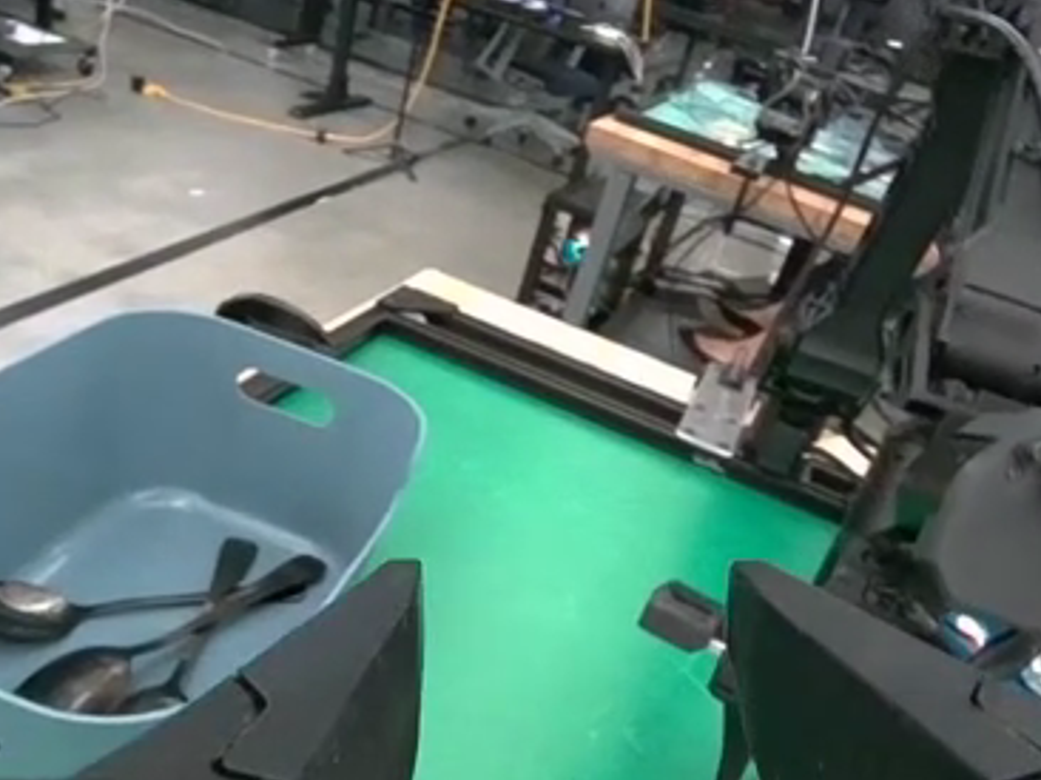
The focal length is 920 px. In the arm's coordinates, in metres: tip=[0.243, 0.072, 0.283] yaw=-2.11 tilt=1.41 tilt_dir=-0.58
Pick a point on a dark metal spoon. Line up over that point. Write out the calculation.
Dark metal spoon: at (81, 684)
Where the gripper would land: below the picture
Error right in the picture ~ -0.128 m
Error up in the picture ~ 0.214 m
Picture right, in the arm's axes = (cos(yaw), sin(yaw)) = (cos(-2.11), sin(-2.11)) = (-0.513, -0.858)
Picture up, in the arm's axes = (-sin(yaw), cos(yaw)) = (0.858, -0.513)
Move = error right * picture right + error up * picture up = -0.128 * (-0.513, -0.858) + 0.214 * (0.858, -0.513) = (0.249, 0.000) m
Target = tip + move = (0.243, 0.072) + (0.249, 0.000) = (0.492, 0.072) m
Length of the move = sqrt(0.249**2 + 0.000**2) = 0.249 m
Lined up before the move (within 0.02 m)? 0.249 >= 0.02, so no
